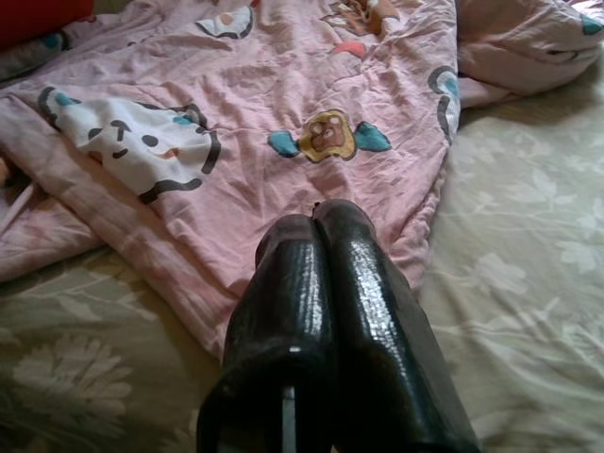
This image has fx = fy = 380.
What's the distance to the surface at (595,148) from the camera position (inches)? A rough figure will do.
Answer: Roughly 18 inches.
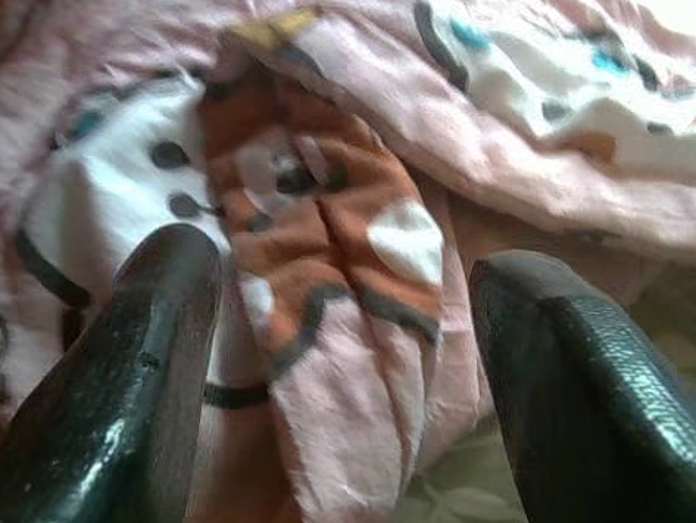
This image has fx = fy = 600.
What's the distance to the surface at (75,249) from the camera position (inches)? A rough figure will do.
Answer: Roughly 10 inches.
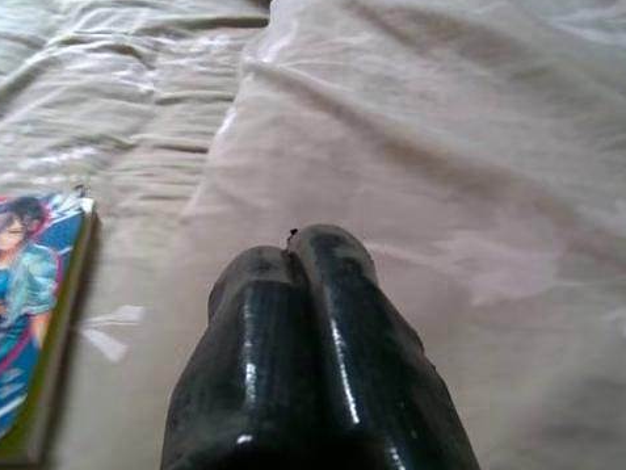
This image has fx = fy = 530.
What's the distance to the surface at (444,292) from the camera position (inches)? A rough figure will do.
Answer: Roughly 9 inches.
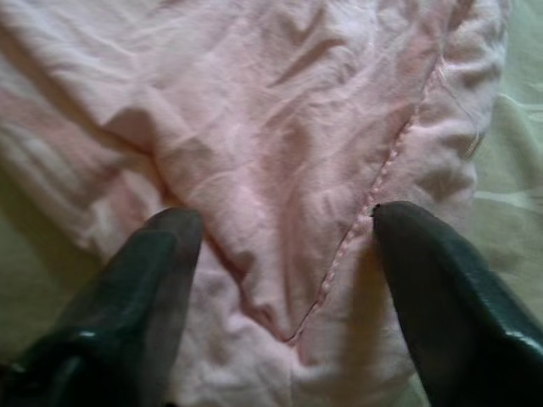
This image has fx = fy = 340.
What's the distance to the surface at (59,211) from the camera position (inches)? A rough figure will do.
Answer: Roughly 4 inches.
